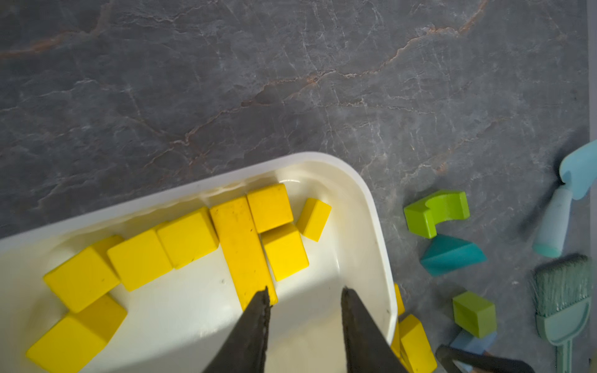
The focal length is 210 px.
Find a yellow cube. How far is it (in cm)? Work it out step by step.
Pixel: (268, 200)
Opposite edges: (264, 187), (276, 227)
Size in the image = sqrt((276 - 264)**2 + (227 - 187)**2) = 42 px
Actual size ~ 3.1 cm
Depth = focal length * actual size / size in the image = 210 * 3.1 / 42 = 15.5 cm
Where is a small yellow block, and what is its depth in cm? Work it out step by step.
Pixel: (312, 222)
Opposite edges: (305, 236), (320, 201)
Size in the image = sqrt((320 - 305)**2 + (236 - 201)**2) = 38 px
Actual size ~ 3.0 cm
Depth = focal length * actual size / size in the image = 210 * 3.0 / 38 = 16.6 cm
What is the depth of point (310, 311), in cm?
20.7
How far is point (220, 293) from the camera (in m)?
0.18
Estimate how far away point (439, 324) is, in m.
0.26
